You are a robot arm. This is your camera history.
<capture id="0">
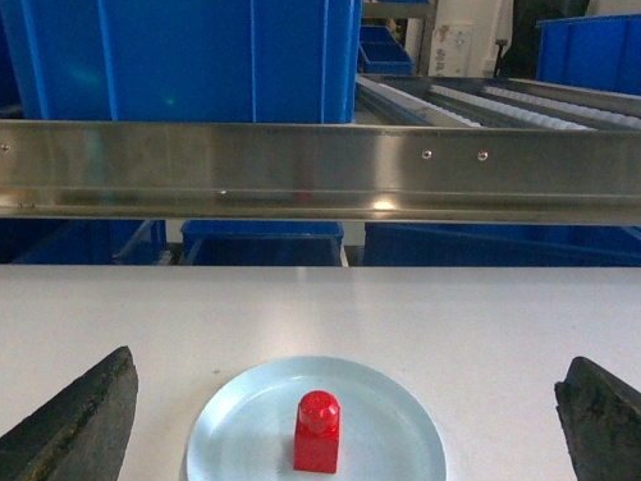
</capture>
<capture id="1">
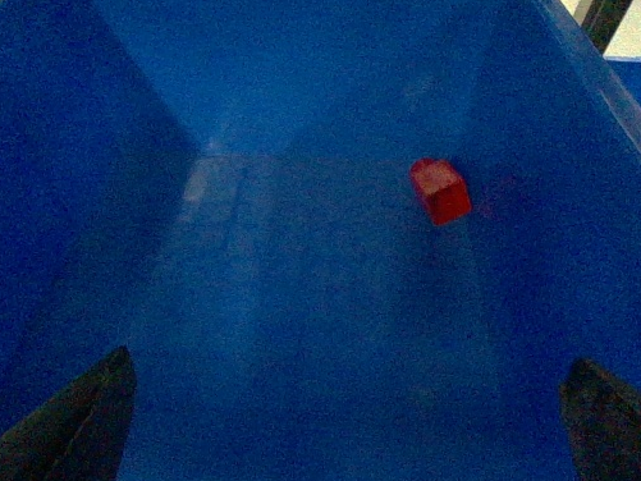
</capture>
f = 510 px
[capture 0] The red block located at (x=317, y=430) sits 26.1 cm from the gripper's fingertips.
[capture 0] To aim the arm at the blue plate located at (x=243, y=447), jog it 5.5 cm left and 24.5 cm down.
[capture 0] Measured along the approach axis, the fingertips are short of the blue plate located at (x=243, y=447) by 17.4 cm.
